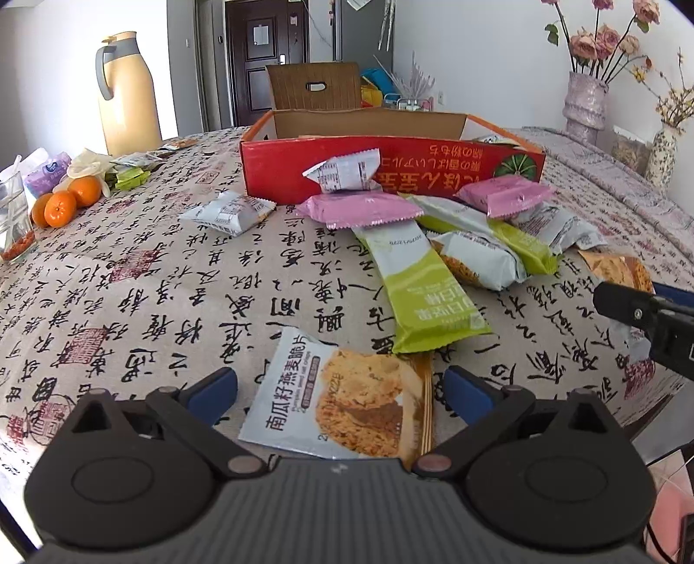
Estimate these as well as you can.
Between the surface at (x=430, y=271) and the surface at (x=504, y=54), the more distant from the lens is the surface at (x=504, y=54).
From the viewpoint of this photo, the surface at (x=197, y=51) is 251 centimetres away.
The surface at (x=396, y=271) lies at roughly 19 centimetres from the camera.
The distance between the lens and the surface at (x=215, y=96) is 325 centimetres.
The camera is separated from the surface at (x=158, y=333) by 18 centimetres.
